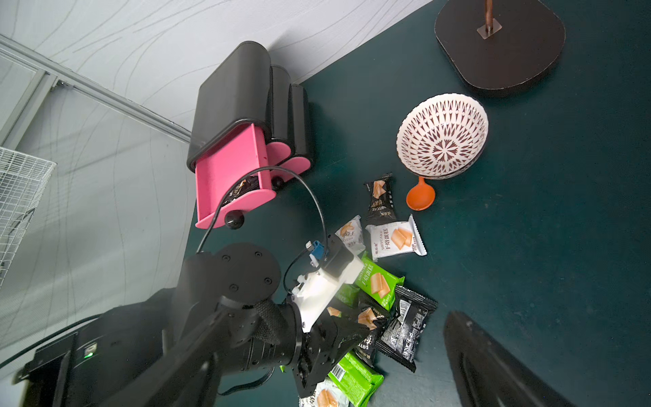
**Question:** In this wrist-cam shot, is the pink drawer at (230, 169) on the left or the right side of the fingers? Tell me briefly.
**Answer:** From what I can see, left.

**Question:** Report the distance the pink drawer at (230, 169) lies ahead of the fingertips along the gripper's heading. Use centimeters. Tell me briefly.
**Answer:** Something like 34.6 cm.

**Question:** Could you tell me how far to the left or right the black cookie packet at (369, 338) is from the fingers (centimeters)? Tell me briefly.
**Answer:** Something like 5.4 cm to the right.

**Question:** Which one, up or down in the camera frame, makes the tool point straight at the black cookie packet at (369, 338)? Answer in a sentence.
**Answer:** That's a move down.

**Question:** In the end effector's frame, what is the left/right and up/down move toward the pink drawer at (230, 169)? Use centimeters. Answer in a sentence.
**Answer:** The gripper should go 19.4 cm to the left and 5.8 cm down.

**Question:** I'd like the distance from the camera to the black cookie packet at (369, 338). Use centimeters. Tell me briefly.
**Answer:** About 32.4 cm.

